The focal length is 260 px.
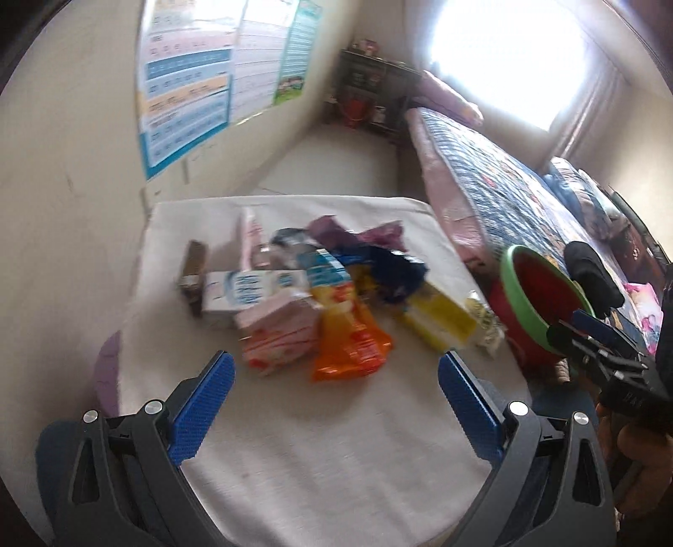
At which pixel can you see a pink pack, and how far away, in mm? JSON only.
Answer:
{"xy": [278, 328], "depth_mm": 241}

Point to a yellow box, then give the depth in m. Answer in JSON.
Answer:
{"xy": [438, 324], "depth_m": 0.302}

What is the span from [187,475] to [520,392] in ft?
1.46

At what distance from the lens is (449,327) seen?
299 millimetres

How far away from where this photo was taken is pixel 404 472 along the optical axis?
8.34 inches

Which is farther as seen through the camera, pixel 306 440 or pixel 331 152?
pixel 331 152

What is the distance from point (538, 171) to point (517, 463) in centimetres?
321.3

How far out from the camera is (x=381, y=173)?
1.58 metres

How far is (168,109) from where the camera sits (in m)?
0.41

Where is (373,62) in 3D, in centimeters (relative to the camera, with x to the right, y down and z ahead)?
(31.4, -188.7, 158.6)

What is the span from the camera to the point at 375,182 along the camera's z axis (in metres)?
1.47

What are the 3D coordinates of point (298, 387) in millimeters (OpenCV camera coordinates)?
(-40, 106, 247)

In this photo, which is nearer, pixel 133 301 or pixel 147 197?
pixel 133 301

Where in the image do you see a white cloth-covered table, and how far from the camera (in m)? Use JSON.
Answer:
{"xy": [337, 442], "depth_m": 0.221}

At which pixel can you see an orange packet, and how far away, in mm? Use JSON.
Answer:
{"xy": [349, 341], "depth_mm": 258}

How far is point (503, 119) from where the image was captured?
1.80 m

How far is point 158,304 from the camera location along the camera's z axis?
251mm

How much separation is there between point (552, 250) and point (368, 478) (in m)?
0.81

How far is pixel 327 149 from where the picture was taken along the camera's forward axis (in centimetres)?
161.2

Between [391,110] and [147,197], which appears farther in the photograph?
[391,110]

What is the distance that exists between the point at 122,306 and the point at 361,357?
2.048ft

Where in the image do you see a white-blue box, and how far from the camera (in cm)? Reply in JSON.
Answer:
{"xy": [248, 290], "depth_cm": 25.6}
